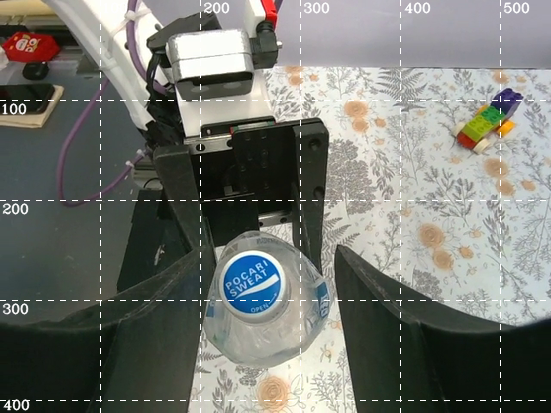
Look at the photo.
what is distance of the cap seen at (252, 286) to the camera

14 centimetres

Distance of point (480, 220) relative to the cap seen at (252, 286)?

51 centimetres

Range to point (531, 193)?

55 centimetres

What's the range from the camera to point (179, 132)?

32 centimetres

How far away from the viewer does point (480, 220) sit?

53 centimetres

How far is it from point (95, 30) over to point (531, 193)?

65 centimetres

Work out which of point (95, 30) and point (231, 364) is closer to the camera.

point (95, 30)

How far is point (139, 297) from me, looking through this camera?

9 centimetres

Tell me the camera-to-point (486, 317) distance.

46 centimetres

